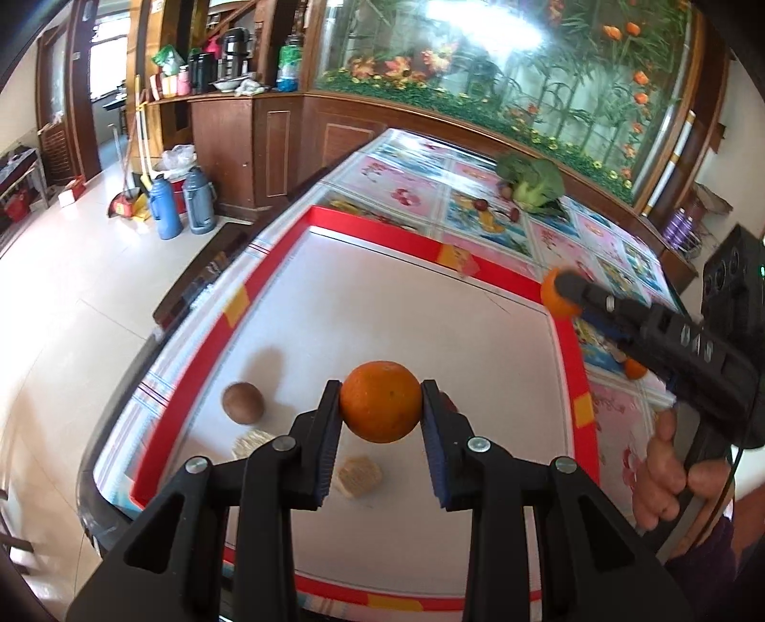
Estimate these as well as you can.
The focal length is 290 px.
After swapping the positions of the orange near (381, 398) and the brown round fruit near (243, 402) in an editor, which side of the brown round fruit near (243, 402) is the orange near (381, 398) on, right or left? left
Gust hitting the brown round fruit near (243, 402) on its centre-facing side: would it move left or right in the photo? left
